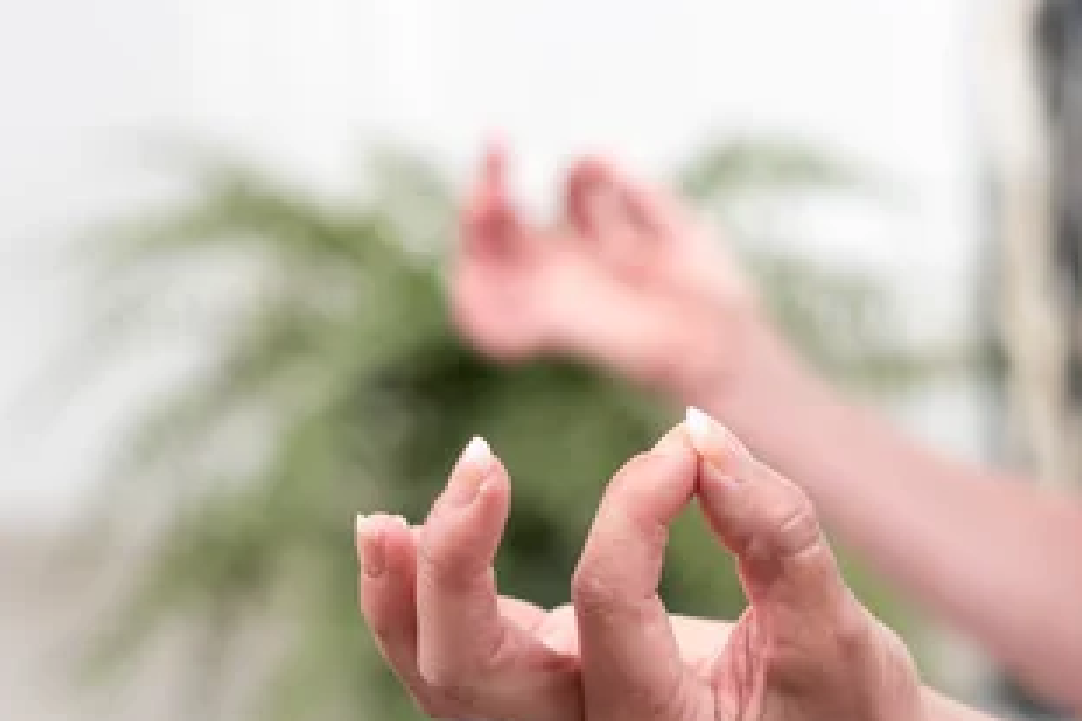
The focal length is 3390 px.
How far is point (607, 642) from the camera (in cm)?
83.6
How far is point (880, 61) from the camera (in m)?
2.822
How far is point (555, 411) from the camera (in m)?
2.217
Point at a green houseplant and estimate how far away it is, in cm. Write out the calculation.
Pixel: (386, 421)
Opposite edges: (106, 526), (870, 197)
Size in pixels = √((870 − 106)² + (526 − 197)²) = 832 px
Real size ≈ 58.0 cm
Depth = focal length × real size ÷ size in pixels = 3390 × 58.0 ÷ 832 = 236.3 cm
